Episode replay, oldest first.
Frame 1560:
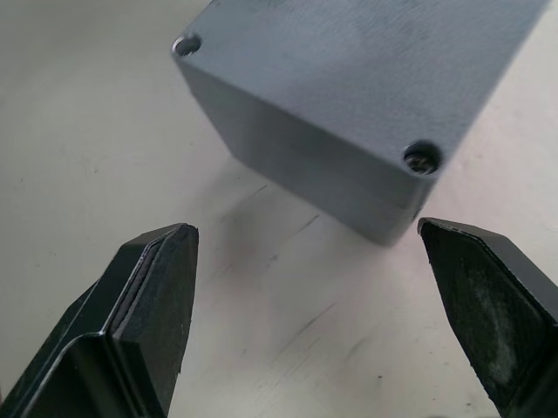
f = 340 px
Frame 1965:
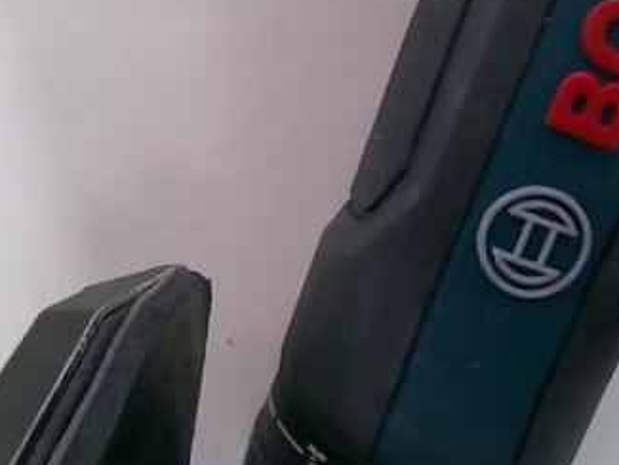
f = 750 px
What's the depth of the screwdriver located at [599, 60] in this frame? 0.071 metres from the camera.
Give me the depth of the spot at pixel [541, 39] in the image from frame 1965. It's 0.071 metres away.
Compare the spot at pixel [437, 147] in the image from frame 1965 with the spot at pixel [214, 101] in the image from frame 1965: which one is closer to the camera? That's the spot at pixel [437, 147] in the image from frame 1965.
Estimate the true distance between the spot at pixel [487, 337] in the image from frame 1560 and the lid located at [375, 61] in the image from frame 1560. Somewhere around 0.065 metres.
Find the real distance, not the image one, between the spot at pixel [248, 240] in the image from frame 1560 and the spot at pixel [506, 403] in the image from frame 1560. It comes to 0.089 metres.
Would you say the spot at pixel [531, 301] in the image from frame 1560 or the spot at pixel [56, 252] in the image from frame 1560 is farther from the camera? Probably the spot at pixel [56, 252] in the image from frame 1560.
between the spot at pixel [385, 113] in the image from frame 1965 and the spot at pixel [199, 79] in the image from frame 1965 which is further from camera The spot at pixel [199, 79] in the image from frame 1965 is farther.
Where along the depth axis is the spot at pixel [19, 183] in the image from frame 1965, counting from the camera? About 0.113 metres from the camera.
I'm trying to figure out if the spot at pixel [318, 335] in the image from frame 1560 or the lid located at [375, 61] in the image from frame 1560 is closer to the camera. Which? The lid located at [375, 61] in the image from frame 1560.
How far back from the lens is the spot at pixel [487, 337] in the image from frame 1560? Looks like 0.071 metres.
